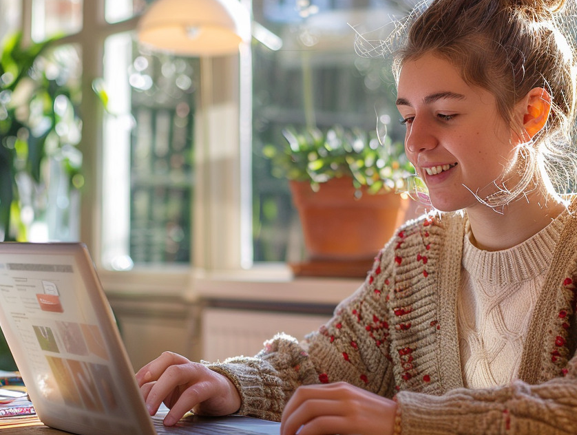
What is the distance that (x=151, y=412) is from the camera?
112 centimetres

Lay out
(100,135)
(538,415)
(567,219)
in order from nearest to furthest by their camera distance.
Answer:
1. (538,415)
2. (567,219)
3. (100,135)

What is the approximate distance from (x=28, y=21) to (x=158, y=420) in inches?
126

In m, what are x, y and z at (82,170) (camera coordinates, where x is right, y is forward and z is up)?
(-0.78, 3.42, 0.18)

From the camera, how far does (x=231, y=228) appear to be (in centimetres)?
291

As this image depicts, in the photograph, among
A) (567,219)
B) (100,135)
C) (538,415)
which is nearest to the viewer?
(538,415)

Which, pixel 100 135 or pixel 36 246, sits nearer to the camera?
pixel 36 246

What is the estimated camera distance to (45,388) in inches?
41.5

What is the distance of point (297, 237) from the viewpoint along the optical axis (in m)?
2.83

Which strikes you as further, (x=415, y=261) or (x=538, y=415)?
(x=415, y=261)

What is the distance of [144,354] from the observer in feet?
10.4

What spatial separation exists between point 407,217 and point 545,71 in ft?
3.79

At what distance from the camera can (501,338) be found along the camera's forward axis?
4.16ft

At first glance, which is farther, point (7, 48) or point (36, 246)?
point (7, 48)

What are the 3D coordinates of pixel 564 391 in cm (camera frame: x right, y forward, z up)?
(27, 87, -17)

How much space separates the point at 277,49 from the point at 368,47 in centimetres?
38

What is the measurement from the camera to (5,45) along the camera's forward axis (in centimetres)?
350

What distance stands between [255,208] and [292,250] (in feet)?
0.64

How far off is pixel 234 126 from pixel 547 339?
1.85 m

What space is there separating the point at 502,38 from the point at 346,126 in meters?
1.45

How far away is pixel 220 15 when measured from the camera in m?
2.25

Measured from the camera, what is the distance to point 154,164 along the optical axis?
3.31 m

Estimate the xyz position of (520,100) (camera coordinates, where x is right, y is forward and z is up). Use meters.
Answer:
(0.33, 1.26, 0.17)
